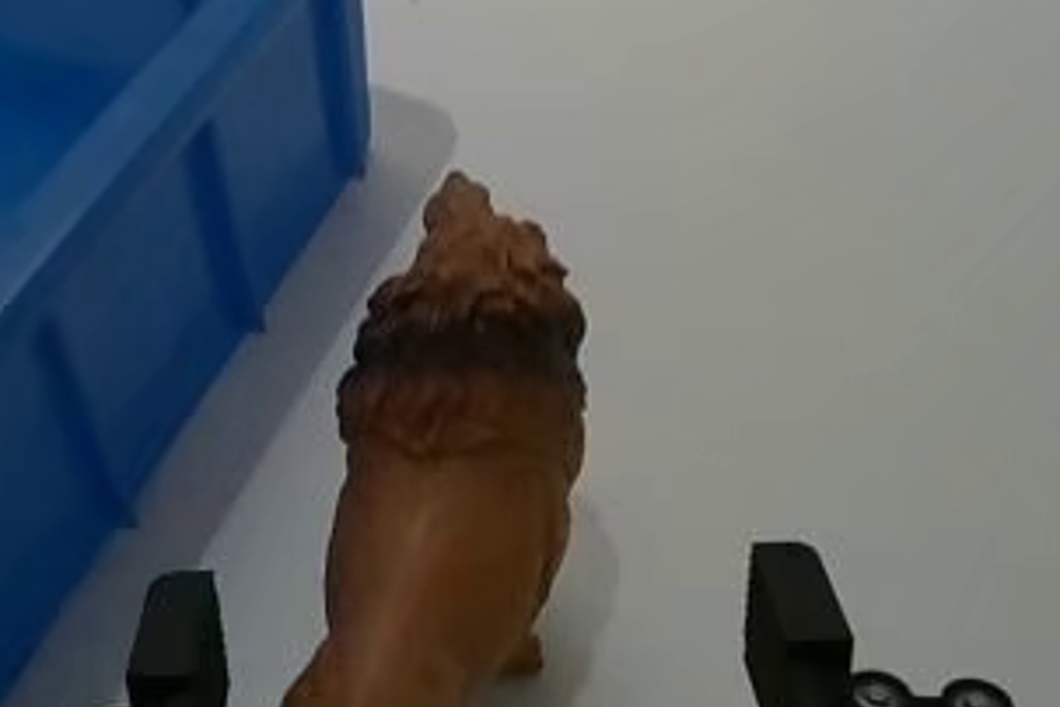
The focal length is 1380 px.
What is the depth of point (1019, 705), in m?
0.206
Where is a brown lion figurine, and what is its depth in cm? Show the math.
Pixel: (463, 390)
Opposite edges: (332, 529), (556, 570)
Apparent size = √((556 - 332)² + (570 - 529)²) = 228 px
True size ≈ 3.0 cm
Distance = focal length × true size / apparent size = 1380 × 3.0 / 228 = 18.2 cm
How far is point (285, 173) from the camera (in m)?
0.257
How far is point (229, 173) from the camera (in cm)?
22.8
